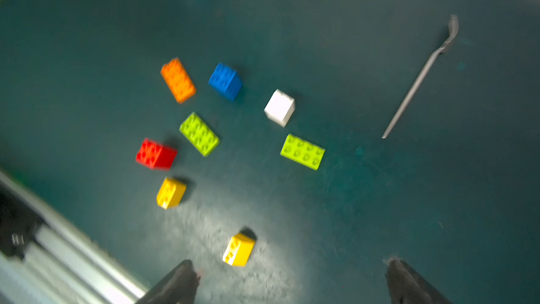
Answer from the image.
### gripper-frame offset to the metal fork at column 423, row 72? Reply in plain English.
22.6 cm right, 5.3 cm up and 30.6 cm forward to reach the metal fork at column 423, row 72.

